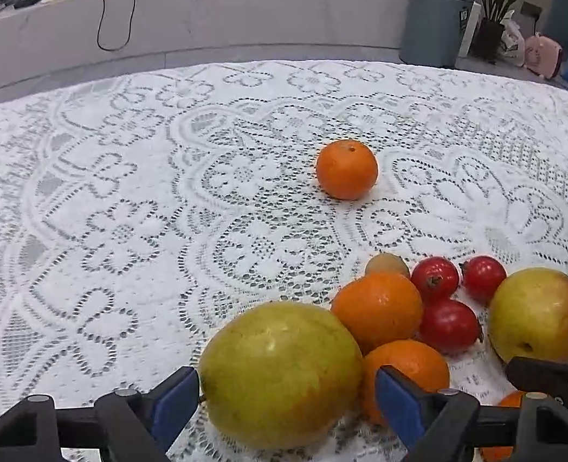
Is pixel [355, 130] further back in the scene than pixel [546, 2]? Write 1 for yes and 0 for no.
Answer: 0
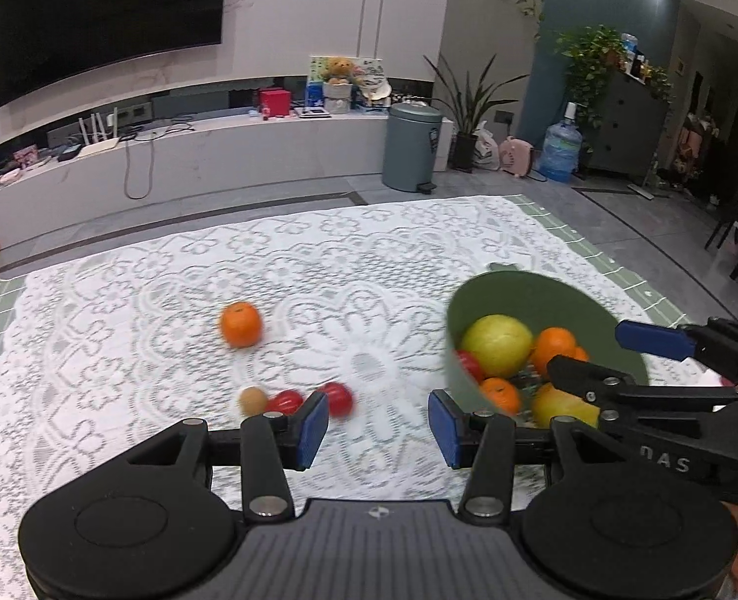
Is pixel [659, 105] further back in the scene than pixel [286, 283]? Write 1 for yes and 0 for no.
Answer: 1
